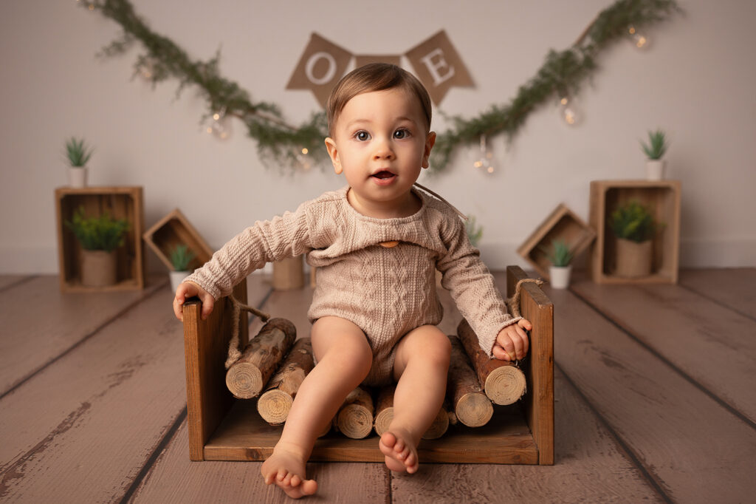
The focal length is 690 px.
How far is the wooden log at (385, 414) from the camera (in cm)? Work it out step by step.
Endpoints: (386, 387), (380, 436)
True size ≈ 8.3 cm
Size in the image = √((386 - 380)² + (436 - 387)²) = 49 px
Distance from the camera = focal length · true size / size in the image = 690 · 8.3 / 49 = 116.9 cm
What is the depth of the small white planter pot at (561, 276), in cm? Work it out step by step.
Endpoints: (560, 266), (560, 289)
True size ≈ 8.6 cm
Size in the image = 289 - 266 = 23 px
Distance from the camera = focal length · true size / size in the image = 690 · 8.6 / 23 = 258.0 cm
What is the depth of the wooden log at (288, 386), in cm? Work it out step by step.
Endpoints: (308, 337), (266, 421)
True size ≈ 16.1 cm
Size in the image = √((308 - 266)² + (421 - 337)²) = 94 px
Distance from the camera = focal length · true size / size in the image = 690 · 16.1 / 94 = 118.2 cm
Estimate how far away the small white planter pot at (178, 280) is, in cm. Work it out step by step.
Endpoints: (190, 271), (172, 293)
True size ≈ 10.5 cm
Size in the image = √((190 - 172)² + (293 - 271)²) = 28 px
Distance from the camera = focal length · true size / size in the image = 690 · 10.5 / 28 = 258.8 cm
